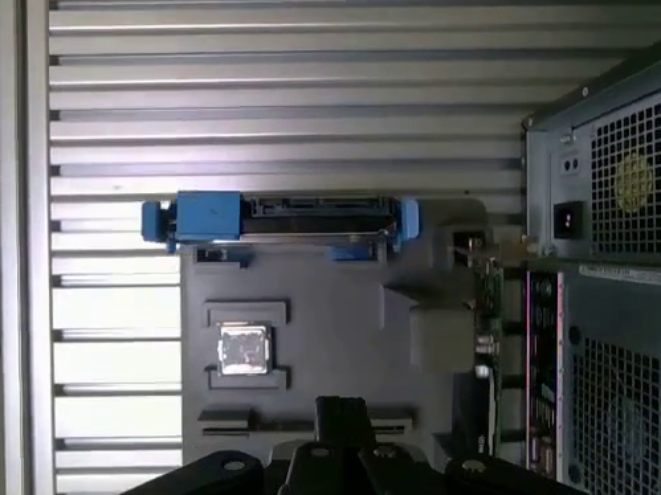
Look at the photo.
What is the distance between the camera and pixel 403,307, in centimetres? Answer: 37 centimetres
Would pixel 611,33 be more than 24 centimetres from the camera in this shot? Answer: yes
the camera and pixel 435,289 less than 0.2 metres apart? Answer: no
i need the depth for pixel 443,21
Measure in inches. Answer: 15 inches
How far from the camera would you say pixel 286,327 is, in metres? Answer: 0.36 metres
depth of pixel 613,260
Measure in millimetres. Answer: 298 millimetres
